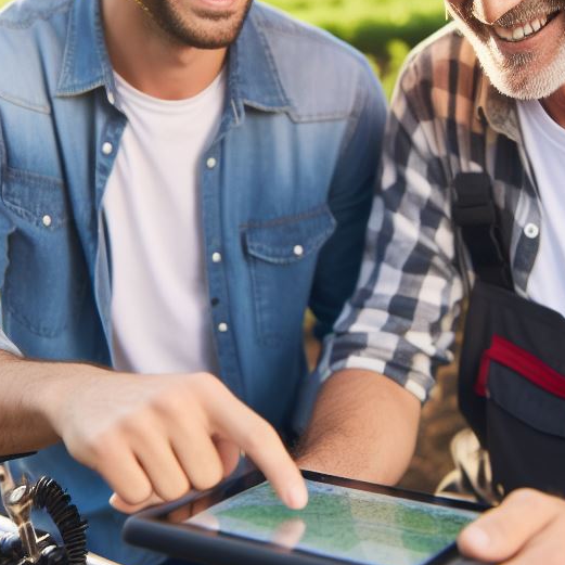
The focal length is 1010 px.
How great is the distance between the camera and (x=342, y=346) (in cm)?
208

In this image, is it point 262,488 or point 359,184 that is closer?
point 262,488

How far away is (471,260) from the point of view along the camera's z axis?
2.07 m

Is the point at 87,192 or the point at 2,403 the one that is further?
the point at 87,192

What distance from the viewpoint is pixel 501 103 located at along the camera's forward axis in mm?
1979

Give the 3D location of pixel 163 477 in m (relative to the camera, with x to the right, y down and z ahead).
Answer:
(-0.14, 0.23, 1.21)

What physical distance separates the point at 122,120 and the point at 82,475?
817 mm

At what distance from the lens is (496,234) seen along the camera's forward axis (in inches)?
79.0

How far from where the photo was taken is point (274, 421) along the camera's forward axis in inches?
99.1

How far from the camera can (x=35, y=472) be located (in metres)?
2.47

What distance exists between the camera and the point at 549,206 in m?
1.96

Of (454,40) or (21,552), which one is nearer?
(21,552)

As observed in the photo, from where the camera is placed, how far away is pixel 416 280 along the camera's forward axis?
208 cm

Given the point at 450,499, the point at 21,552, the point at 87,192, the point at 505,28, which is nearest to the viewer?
the point at 450,499

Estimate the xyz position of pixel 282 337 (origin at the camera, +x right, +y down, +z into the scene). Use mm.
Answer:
(1, 131, 2428)

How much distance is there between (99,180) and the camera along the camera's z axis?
224 centimetres

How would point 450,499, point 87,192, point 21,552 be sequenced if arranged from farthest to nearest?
point 87,192
point 21,552
point 450,499

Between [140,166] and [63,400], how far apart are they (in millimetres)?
1034

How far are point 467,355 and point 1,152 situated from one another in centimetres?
107

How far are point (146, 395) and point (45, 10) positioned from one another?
1.37m

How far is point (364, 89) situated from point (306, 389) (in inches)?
29.0

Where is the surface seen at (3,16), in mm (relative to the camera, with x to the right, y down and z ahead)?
(-614, -589, 2267)

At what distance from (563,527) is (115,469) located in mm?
515
